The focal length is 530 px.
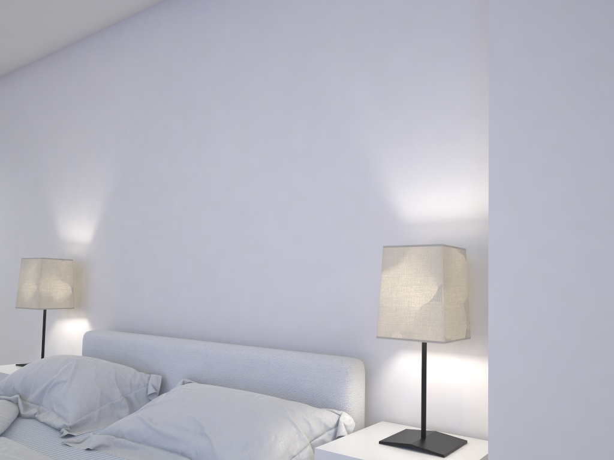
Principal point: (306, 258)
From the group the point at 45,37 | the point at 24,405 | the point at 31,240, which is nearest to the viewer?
the point at 24,405

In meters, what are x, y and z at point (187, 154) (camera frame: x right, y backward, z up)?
(-0.57, -2.53, 0.49)

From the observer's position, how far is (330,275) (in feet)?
6.58

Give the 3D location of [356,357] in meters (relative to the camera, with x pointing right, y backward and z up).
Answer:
(0.18, -1.92, -0.36)

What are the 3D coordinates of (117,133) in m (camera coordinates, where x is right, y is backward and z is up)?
(-1.03, -2.88, 0.68)

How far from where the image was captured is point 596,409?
3.92ft

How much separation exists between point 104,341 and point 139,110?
1.20 metres

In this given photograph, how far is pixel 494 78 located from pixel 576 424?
87cm

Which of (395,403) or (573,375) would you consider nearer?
(573,375)

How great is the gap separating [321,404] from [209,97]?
149cm

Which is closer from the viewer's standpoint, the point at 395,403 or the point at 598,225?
the point at 598,225

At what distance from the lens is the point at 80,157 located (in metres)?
3.09

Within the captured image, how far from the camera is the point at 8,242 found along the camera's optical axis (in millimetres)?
3563

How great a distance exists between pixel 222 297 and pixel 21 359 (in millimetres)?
1831

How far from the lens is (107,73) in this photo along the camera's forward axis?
2.97m

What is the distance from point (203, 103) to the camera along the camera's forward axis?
8.15 feet

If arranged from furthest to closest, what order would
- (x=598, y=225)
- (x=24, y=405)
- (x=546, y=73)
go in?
(x=24, y=405) → (x=546, y=73) → (x=598, y=225)

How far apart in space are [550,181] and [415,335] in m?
0.53

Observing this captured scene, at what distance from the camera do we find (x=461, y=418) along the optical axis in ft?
5.51

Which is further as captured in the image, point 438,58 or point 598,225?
point 438,58

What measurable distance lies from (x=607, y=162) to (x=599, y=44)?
281 mm

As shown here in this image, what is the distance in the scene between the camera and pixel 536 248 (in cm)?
129

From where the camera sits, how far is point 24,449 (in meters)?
1.57
